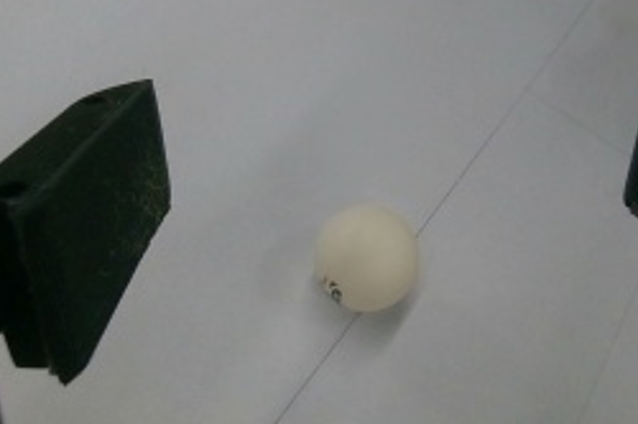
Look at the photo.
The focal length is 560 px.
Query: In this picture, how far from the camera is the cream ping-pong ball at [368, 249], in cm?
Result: 19.6
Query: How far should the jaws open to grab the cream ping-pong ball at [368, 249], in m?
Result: 0.036
